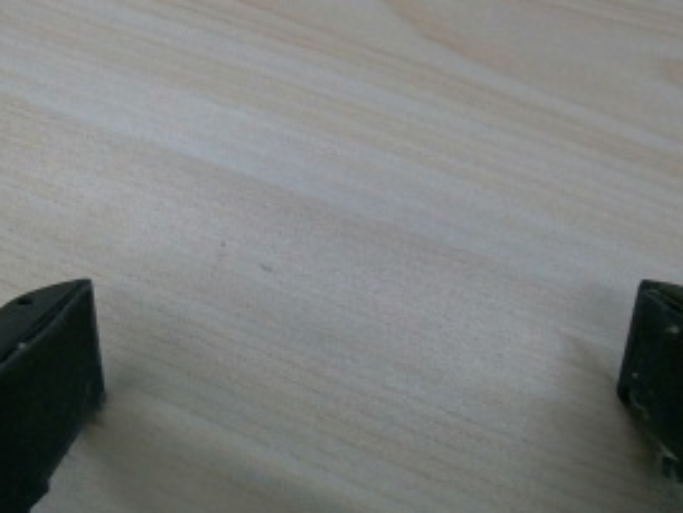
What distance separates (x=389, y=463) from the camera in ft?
0.309

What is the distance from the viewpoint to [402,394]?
0.100 meters

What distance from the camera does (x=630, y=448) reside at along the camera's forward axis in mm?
97

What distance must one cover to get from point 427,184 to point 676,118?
0.061m

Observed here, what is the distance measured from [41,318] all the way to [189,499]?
0.133ft

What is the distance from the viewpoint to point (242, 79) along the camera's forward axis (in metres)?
0.131

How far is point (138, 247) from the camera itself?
110mm

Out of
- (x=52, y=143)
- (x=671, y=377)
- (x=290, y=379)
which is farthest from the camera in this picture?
(x=52, y=143)

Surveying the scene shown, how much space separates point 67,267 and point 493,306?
85mm

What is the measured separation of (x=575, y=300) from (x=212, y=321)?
70 mm

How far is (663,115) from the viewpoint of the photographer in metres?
0.131

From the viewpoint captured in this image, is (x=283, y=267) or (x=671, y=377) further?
(x=283, y=267)

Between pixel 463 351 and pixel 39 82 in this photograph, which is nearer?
pixel 463 351

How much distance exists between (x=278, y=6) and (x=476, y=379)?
0.342ft

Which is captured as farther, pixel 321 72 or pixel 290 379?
pixel 321 72

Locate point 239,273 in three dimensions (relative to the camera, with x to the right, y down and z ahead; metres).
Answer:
(-0.020, 0.003, 0.108)

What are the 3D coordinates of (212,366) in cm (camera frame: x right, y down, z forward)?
(-2.4, 2.0, 10.0)

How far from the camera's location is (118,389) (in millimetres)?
97

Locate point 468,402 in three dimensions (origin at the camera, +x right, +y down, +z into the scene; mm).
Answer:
(22, 26, 99)

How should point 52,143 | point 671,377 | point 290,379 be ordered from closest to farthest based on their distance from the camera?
point 671,377 → point 290,379 → point 52,143

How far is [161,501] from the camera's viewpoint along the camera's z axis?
8.9cm

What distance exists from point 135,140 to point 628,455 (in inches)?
4.54

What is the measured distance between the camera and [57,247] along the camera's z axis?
0.358 ft
